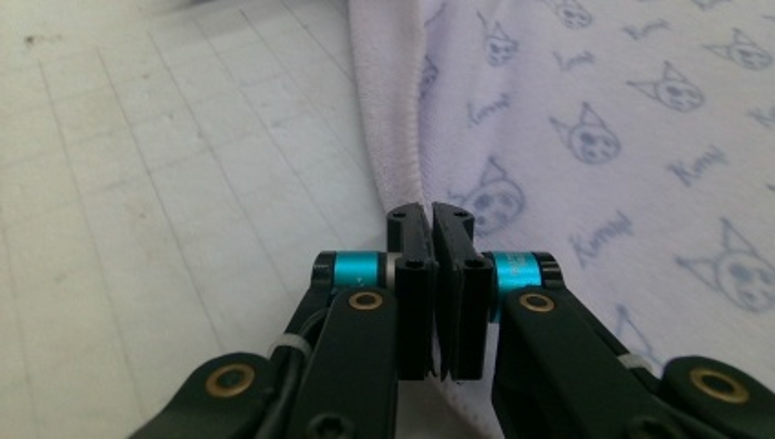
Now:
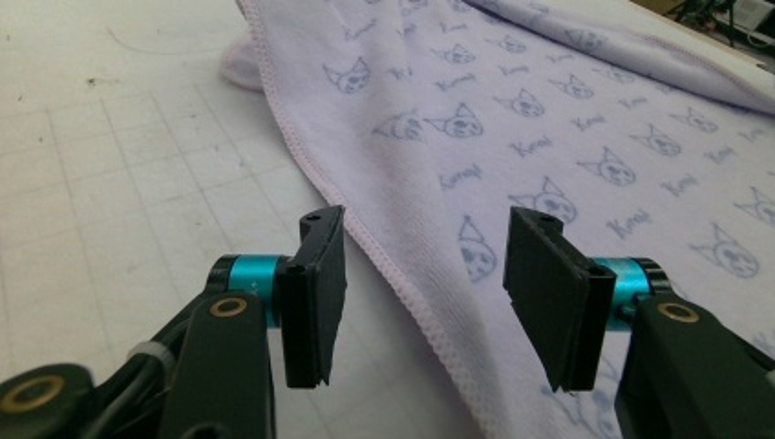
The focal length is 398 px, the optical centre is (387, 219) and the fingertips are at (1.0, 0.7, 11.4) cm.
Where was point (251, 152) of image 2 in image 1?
[211, 118]
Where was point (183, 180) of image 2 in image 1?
[129, 160]
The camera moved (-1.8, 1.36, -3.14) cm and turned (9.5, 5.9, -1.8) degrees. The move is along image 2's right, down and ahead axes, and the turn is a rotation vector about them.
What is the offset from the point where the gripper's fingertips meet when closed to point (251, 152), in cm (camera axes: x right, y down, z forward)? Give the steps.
Match in image 1: (211, 118)
Lens distortion: small
Corrected for the turn = (211, 118) rotated by (-9.5, -5.9, 1.8) degrees = (168, 176)
Shift in x = 168 - 251 = -83 px
Pixels from centre = 168 - 387 = -219 px
Depth = (focal length * move right - pixels from centre * move ahead) / shift = (398 * (-1.8) - (-219) * (-3.14)) / (-83) = (-716.4 - 687.66) / (-83) = -1404.06 / (-83) = 16.9 cm
Right of the camera = (x - centre x) * depth / focal length = (251 - 387) * 16.9 / 398 = -5.8 cm
Down from the camera = (y - centre y) * depth / focal length = (152 - 219) * 16.9 / 398 = -2.8 cm
From the fingertips = (right, down, depth) - fingertips = (-5.8, -2.8, 16.9) - (1.0, 0.7, 11.4) = (-6.8, -3.5, 5.5) cm
Is that point where the fingertips would close? no
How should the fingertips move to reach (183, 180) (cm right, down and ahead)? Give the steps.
Match in image 1: (129, 160)
Lens distortion: small
Corrected for the turn = (129, 160) rotated by (-9.5, -5.9, 1.8) degrees = (71, 215)
Shift in x = 71 - 183 = -112 px
Pixels from centre = 71 - 387 = -316 px
Depth = (focal length * move right - pixels from centre * move ahead) / shift = (398 * (-1.8) - (-316) * (-3.14)) / (-112) = (-716.4 - 992.24) / (-112) = -1708.64 / (-112) = 15.3 cm
Right of the camera = (x - centre x) * depth / focal length = (183 - 387) * 15.3 / 398 = -7.8 cm
Down from the camera = (y - centre y) * depth / focal length = (180 - 219) * 15.3 / 398 = -1.5 cm
From the fingertips = (right, down, depth) - fingertips = (-7.8, -1.5, 15.3) - (1.0, 0.7, 11.4) = (-8.8, -2.2, 3.9) cm
Is that point where the fingertips would close? no
